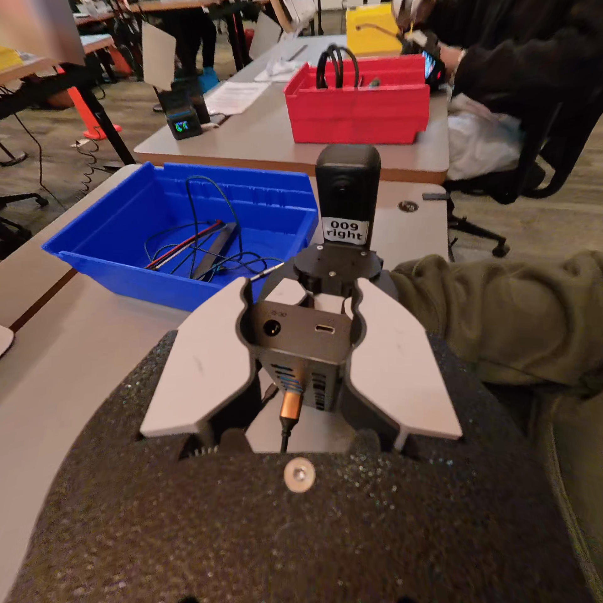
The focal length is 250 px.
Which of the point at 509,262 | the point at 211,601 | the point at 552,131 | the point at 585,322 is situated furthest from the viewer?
the point at 552,131

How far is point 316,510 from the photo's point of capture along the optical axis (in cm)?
4.5

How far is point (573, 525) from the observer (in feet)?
0.584

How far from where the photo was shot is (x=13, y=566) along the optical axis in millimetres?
220

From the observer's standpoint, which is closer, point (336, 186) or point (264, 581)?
point (264, 581)

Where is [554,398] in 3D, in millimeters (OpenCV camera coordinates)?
(258, 98, 258)

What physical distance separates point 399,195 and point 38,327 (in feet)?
2.046

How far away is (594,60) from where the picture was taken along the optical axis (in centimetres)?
51.4

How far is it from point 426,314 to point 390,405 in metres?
0.205

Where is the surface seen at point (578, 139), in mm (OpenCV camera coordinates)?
(771, -450, 704)

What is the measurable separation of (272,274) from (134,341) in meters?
0.248

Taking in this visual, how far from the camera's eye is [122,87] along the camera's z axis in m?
3.692

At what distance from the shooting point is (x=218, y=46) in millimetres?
4346

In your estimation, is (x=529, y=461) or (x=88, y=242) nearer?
(x=529, y=461)

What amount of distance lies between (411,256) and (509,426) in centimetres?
35.5

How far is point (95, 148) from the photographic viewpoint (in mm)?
2513

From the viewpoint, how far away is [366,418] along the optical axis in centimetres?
6.9

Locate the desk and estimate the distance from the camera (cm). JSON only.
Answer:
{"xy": [81, 352], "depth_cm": 33.8}
